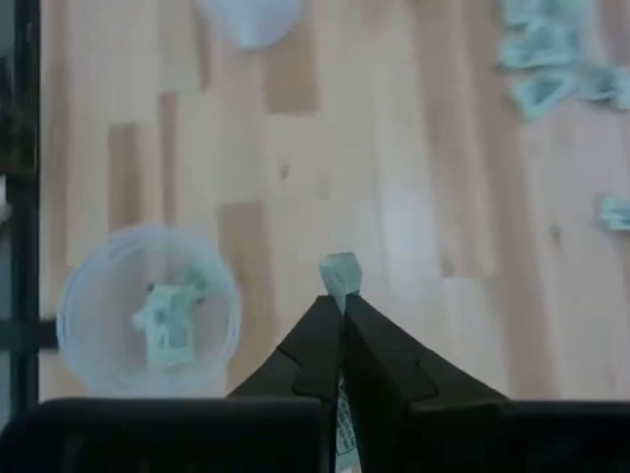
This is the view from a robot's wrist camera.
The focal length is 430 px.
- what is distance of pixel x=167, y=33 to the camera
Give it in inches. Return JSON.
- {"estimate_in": 14}
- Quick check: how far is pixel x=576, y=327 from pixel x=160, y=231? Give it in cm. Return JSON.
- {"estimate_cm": 34}
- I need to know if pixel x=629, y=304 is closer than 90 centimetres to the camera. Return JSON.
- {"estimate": true}
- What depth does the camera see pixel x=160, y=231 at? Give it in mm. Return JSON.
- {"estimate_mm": 264}
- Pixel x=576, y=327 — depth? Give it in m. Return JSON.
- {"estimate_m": 0.36}
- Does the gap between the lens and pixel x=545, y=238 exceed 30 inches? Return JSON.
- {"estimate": false}
